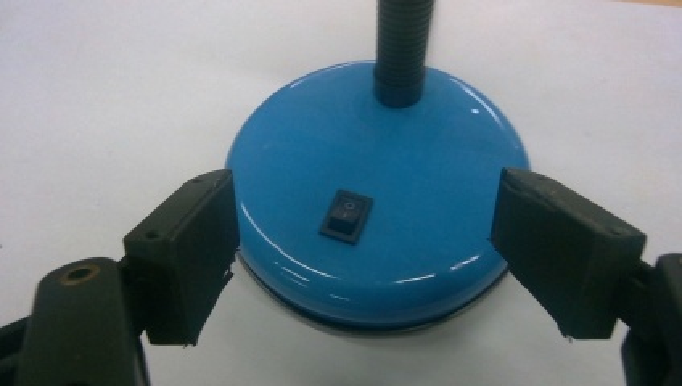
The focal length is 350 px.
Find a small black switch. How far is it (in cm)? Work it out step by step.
Pixel: (351, 205)
Opposite edges: (328, 209), (364, 223)
Span in the image = √((364 − 328)² + (223 − 209)²) = 39 px
Physical span ≈ 1.5 cm
Depth = focal length × physical span / span in the image = 350 × 1.5 / 39 = 13.5 cm
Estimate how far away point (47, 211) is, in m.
0.175
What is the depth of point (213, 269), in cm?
8.1
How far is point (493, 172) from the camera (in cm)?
14.5
